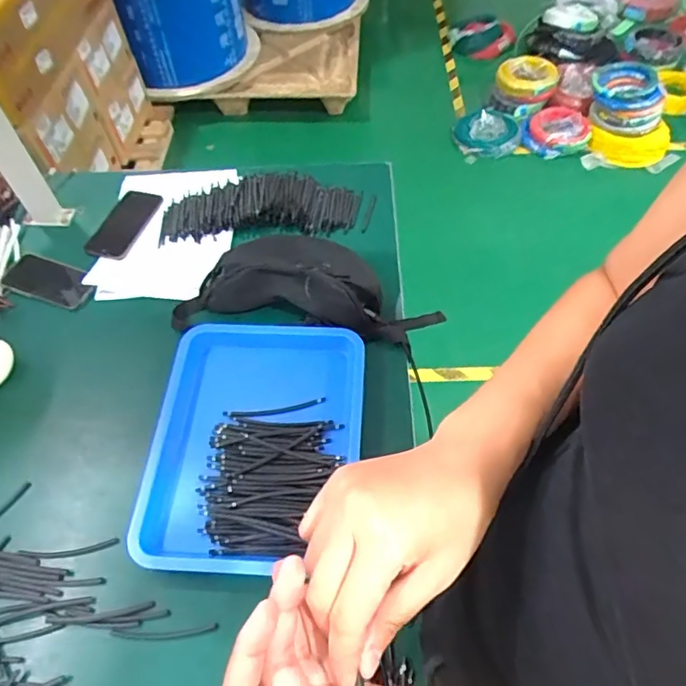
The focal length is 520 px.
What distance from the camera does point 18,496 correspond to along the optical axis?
2.223 feet

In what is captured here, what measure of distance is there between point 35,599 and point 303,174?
0.75m

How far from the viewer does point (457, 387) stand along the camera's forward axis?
61.32 inches

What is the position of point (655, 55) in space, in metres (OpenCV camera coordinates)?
(1.355, -1.247, 2.269)

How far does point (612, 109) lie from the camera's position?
2.04 meters

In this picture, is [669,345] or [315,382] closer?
[669,345]

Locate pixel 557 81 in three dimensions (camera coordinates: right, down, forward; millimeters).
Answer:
(884, -1079, 2162)

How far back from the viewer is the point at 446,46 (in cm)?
249.5

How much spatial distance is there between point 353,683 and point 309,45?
2.53m

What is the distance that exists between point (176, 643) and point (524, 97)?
222.7 centimetres

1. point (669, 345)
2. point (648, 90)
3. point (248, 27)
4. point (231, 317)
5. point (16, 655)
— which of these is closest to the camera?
point (669, 345)

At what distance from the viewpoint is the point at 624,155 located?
6.868 ft

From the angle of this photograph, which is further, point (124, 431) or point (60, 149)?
point (60, 149)

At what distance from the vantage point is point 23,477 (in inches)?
27.18

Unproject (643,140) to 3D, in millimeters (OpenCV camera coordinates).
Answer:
(1193, -805, 2077)

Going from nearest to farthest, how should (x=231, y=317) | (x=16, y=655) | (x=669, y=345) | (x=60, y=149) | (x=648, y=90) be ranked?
(x=669, y=345)
(x=16, y=655)
(x=231, y=317)
(x=60, y=149)
(x=648, y=90)

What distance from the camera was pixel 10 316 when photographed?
81.6 centimetres

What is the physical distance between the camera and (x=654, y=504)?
0.19 m

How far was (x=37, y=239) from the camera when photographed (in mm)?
940

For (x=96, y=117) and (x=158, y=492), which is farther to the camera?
(x=96, y=117)

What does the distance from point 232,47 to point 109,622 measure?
2144 mm

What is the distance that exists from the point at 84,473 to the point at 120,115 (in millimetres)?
1654

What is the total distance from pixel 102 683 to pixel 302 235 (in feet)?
2.19
